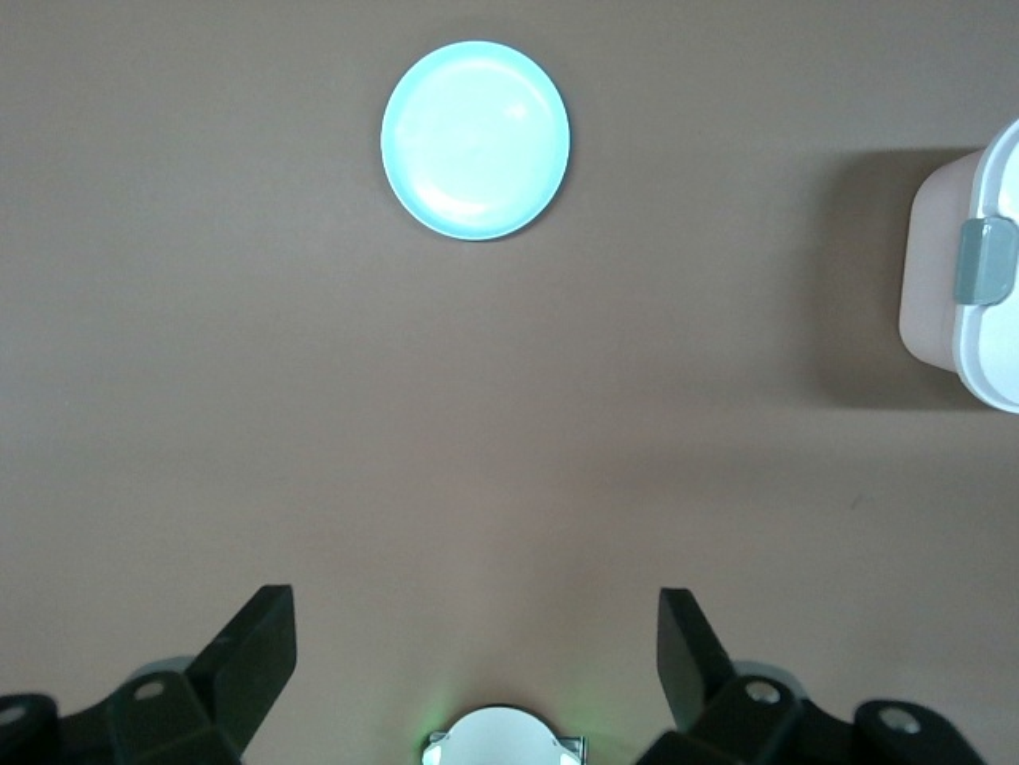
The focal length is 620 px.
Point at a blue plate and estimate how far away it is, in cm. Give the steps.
Location: (475, 128)
Endpoints: (407, 72), (543, 208)
Size in pixels = sqrt((543 - 407)^2 + (208 - 72)^2) = 192 px
Physical size: about 18.5 cm
Depth = focal length * physical size / size in pixels = 620 * 18.5 / 192 = 59.7 cm
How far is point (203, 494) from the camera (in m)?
0.702
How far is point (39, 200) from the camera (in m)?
0.651
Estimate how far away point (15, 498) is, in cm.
71.6
